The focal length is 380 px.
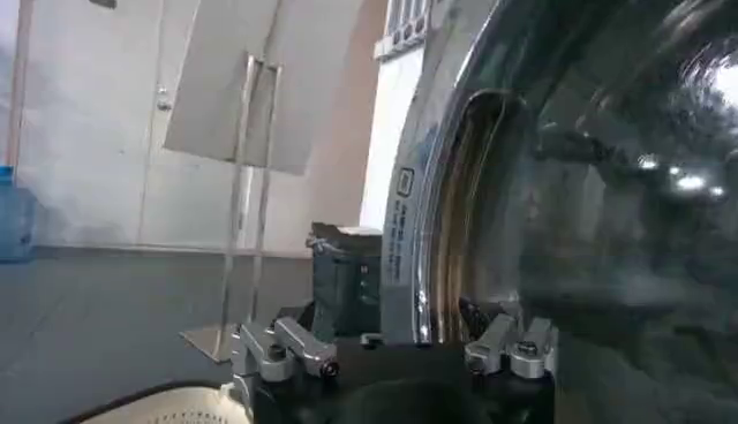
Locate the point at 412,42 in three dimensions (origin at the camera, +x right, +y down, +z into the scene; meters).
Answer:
(0.192, -0.879, 1.883)

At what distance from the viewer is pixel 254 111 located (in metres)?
1.526

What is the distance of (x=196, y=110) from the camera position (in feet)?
4.532

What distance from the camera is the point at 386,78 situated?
212.8cm

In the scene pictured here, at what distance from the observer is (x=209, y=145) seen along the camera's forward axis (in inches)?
57.82

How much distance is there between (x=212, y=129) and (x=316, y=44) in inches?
21.89

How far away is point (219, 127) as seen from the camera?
4.817 ft

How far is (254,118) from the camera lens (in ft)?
5.041

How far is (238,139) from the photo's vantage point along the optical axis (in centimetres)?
149.5

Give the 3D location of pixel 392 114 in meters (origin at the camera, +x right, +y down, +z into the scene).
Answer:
(0.102, -0.556, 2.024)

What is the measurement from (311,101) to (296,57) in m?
0.204

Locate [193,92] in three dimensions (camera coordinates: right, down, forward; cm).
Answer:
(-64.1, -45.1, 135.0)

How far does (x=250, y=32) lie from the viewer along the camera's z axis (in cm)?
139.1

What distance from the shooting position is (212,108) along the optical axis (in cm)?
141.7

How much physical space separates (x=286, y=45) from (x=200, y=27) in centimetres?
33.8
